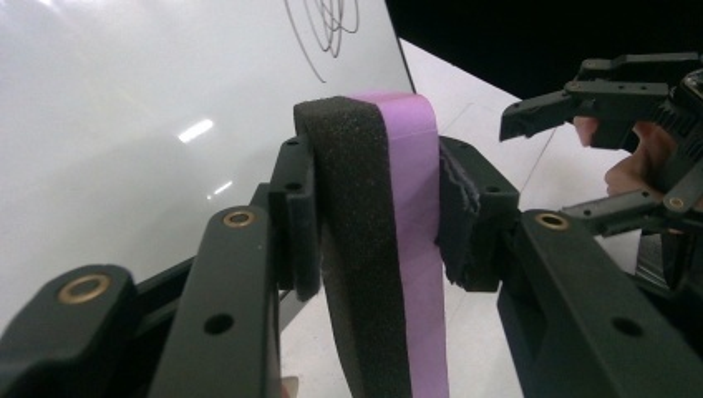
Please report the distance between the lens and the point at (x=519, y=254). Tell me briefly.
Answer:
Close to 3.0 inches.
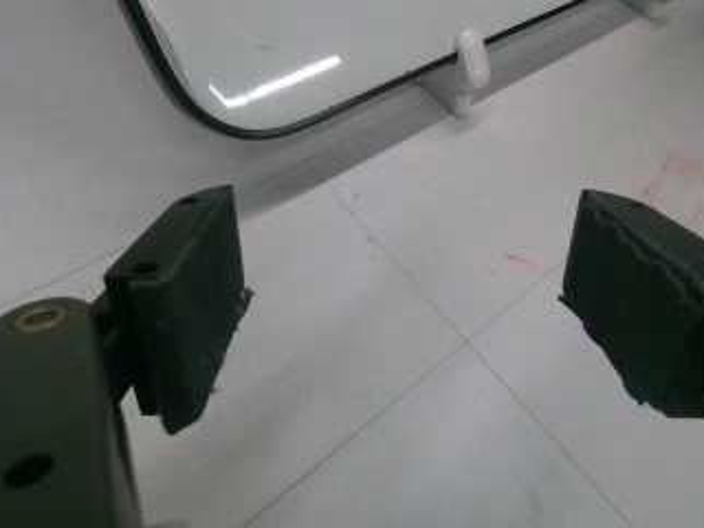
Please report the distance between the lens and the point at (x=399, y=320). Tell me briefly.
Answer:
Close to 6.3 inches.
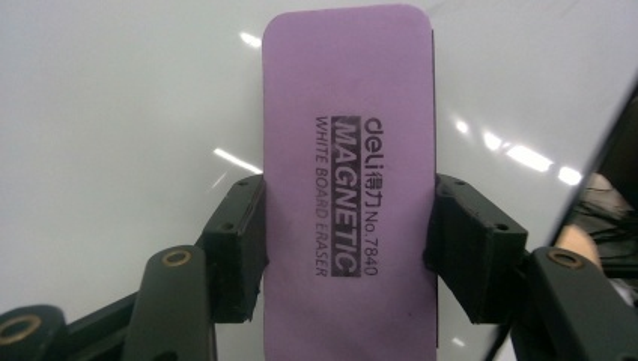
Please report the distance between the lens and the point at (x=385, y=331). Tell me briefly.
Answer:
Close to 3.7 inches.
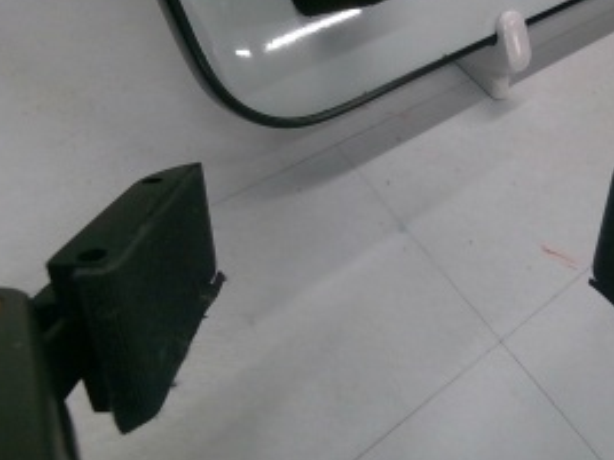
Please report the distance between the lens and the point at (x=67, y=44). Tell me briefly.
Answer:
Close to 8.2 inches.
